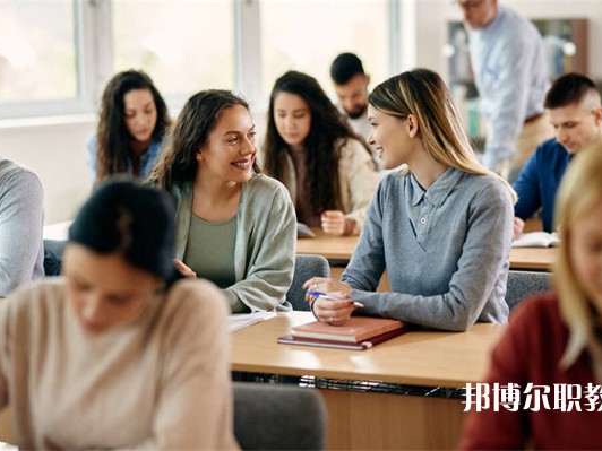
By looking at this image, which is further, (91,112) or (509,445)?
(91,112)

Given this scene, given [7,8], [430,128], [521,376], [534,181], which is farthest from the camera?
[7,8]

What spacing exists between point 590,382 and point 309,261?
5.85ft

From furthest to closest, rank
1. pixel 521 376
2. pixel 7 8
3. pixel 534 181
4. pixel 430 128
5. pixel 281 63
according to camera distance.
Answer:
pixel 281 63 > pixel 7 8 > pixel 534 181 > pixel 430 128 > pixel 521 376

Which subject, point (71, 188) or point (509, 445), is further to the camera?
point (71, 188)

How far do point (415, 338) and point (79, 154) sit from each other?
3740mm

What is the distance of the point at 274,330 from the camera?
281 centimetres

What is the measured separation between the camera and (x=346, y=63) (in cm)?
570

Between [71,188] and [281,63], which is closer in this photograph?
[71,188]

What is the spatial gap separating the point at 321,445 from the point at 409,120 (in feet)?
4.28

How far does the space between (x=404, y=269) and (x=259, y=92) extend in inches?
185

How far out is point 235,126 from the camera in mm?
3235

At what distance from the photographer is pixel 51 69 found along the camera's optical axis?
6.03 meters

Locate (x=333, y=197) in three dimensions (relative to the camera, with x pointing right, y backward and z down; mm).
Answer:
(140, -4737, -122)

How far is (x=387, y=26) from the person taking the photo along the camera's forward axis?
888 cm

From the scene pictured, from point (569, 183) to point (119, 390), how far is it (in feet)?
2.47

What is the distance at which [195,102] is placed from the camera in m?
3.26

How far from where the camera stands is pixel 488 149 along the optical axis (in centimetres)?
586

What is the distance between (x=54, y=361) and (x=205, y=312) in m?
0.26

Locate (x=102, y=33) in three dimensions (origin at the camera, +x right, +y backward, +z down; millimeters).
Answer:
(-1127, -6229, -1092)

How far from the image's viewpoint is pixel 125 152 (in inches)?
211

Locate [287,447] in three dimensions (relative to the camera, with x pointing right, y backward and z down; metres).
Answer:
(-0.02, -1.89, 0.38)

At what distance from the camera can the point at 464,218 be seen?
2847 millimetres
